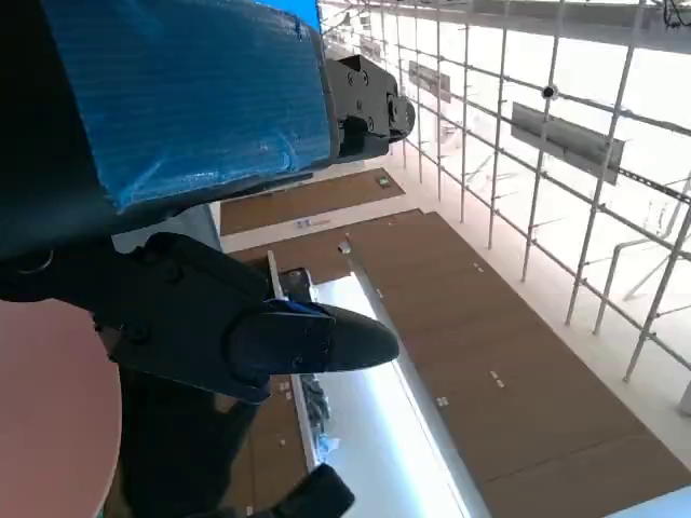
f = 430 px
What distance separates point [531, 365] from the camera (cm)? 277.6
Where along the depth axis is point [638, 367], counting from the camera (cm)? 275.8
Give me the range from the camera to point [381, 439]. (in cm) 262.6
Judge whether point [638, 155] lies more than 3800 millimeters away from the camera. No
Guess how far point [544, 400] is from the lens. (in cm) 255.5
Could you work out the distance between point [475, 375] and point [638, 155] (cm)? 189.0
